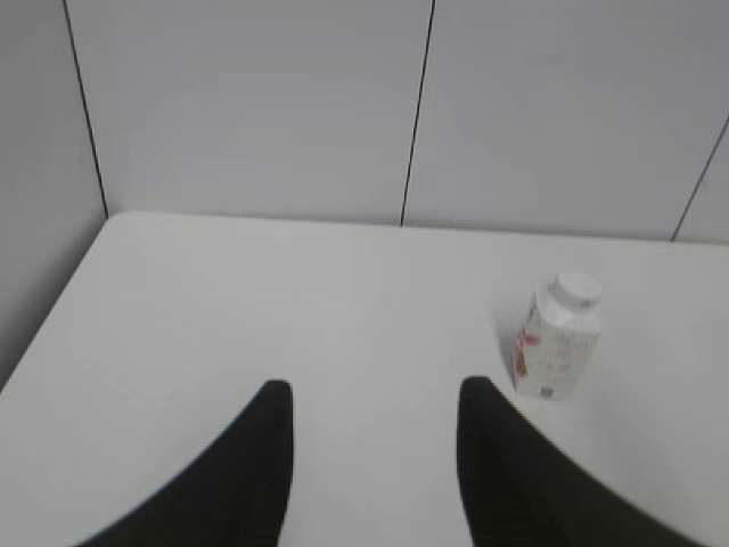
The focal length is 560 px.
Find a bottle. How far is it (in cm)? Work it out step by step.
Position in the image: (556, 352)
Endpoints: (535, 394), (582, 273)
Span in pixels = sqrt((582 - 535)^2 + (394 - 273)^2) = 130 px
Actual span: about 11.1 cm
Depth = focal length * actual span / span in pixels = 560 * 11.1 / 130 = 47.8 cm
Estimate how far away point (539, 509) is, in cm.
7.3
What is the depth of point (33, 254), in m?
0.527
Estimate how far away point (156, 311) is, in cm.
54.2
